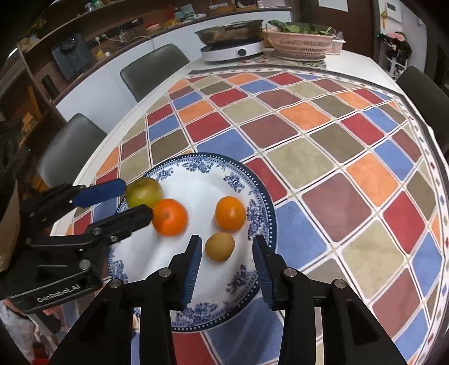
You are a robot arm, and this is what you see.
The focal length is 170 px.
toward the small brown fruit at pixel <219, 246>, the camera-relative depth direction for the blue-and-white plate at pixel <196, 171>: closer
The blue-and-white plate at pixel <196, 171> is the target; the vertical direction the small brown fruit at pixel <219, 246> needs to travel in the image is up.
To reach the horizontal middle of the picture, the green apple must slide right.
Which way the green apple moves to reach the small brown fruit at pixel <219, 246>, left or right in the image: right.
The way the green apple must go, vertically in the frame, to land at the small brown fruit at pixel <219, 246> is down.
